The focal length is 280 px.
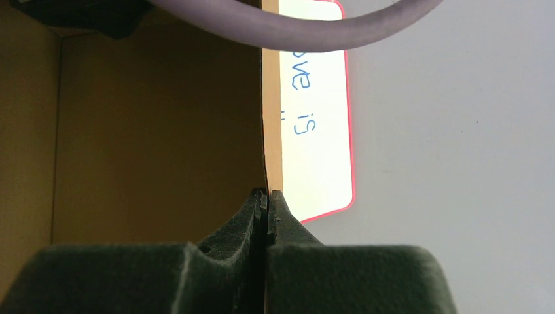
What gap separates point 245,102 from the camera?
207 millimetres

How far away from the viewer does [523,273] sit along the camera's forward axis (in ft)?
1.79

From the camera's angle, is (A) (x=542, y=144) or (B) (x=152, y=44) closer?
(B) (x=152, y=44)

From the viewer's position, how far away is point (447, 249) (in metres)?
0.58

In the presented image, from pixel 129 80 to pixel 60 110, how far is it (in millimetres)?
66

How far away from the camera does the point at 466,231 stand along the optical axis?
22.22 inches

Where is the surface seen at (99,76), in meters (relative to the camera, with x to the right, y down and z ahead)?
(-0.146, -0.067, 0.230)

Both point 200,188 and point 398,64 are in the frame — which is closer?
point 200,188

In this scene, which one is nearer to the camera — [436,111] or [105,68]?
[105,68]

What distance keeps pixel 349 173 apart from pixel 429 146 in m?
0.17

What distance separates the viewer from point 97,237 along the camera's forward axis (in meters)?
0.22

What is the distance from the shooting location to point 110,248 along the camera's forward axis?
0.03m

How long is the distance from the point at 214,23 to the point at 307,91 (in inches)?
18.27

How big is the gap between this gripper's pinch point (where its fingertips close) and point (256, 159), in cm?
5.5

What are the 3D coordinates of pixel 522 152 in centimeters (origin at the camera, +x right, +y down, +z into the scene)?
(45.0, -1.1, 51.9)

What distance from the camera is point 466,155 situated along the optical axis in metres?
0.55

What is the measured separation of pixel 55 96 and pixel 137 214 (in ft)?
0.39

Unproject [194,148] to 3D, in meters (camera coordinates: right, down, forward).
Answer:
(-0.064, -0.007, 0.212)

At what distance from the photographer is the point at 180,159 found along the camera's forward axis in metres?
0.21

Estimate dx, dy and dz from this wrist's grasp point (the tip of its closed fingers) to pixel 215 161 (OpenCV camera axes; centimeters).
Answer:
(-4.1, -1.7, 5.8)

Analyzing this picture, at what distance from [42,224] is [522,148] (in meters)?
0.70

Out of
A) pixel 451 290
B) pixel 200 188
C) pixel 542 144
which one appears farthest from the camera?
pixel 451 290

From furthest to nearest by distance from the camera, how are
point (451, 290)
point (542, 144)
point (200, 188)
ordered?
point (451, 290)
point (542, 144)
point (200, 188)

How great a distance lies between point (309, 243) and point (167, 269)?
0.05 metres

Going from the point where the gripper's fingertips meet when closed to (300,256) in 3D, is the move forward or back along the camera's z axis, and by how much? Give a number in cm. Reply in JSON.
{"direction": "back", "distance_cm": 11.7}

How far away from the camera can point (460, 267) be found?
577 millimetres

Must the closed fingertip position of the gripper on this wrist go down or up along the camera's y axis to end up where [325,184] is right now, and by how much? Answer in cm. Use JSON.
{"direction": "down", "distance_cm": 3.2}
